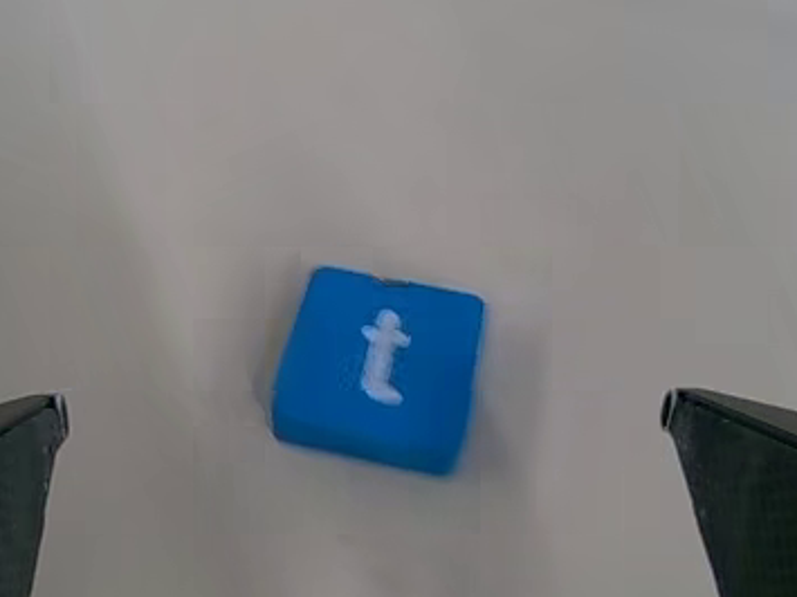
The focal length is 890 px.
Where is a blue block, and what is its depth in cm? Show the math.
Position in the image: (378, 360)
Opposite edges: (285, 350), (473, 388)
Size in pixels = √((473 − 285)² + (388 − 350)²) = 192 px
Actual size ≈ 3.2 cm
Distance from the camera = focal length × actual size ÷ size in pixels = 890 × 3.2 ÷ 192 = 14.8 cm
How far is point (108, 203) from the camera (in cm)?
18.5
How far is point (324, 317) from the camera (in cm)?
15.6
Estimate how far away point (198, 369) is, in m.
0.162
